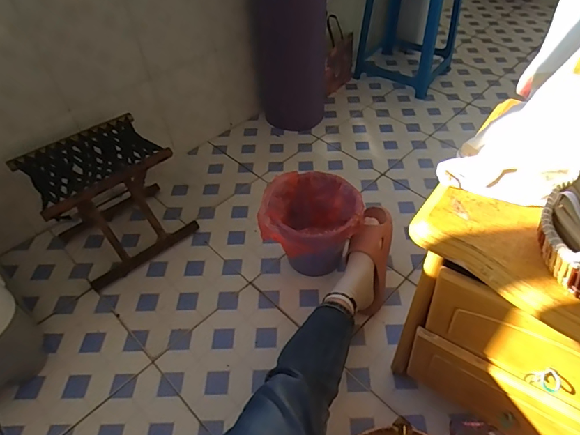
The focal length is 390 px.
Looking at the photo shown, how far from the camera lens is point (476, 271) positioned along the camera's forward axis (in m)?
0.502

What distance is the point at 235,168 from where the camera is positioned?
4.743ft

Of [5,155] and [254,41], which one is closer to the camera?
[5,155]

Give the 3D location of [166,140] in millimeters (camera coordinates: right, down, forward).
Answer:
(-437, -275, 1432)

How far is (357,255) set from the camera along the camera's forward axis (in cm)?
98.9

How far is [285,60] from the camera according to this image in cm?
147.3

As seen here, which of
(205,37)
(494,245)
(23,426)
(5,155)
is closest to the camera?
(494,245)

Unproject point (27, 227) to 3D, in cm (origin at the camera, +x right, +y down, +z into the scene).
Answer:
(-80.4, 3.1, 125.7)

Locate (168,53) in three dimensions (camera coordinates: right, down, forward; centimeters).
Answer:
(-39.6, -53.7, 131.0)

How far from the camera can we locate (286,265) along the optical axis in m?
1.139

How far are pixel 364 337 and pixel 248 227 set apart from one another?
1.621ft

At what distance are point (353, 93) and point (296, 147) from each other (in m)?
0.475

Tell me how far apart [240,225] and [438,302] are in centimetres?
74.9

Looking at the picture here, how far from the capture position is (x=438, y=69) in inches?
70.55

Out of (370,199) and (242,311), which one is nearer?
(242,311)

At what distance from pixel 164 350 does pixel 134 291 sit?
0.210 meters

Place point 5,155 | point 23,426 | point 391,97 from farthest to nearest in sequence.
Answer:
point 391,97 → point 5,155 → point 23,426

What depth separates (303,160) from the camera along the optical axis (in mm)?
1471

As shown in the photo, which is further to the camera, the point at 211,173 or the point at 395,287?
the point at 211,173

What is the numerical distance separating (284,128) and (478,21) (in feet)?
5.376

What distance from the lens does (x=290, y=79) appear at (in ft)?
4.971

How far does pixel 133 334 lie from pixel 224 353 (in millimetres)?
242

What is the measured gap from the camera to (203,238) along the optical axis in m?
1.227
